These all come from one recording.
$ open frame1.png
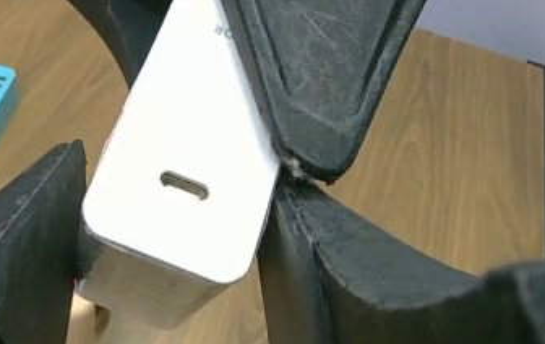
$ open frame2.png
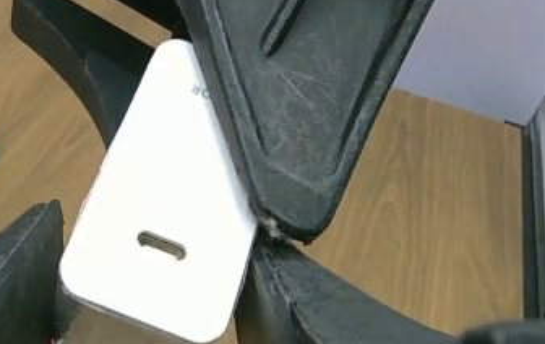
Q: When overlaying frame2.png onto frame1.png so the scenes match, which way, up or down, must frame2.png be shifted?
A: up
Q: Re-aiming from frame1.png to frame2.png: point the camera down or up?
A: up
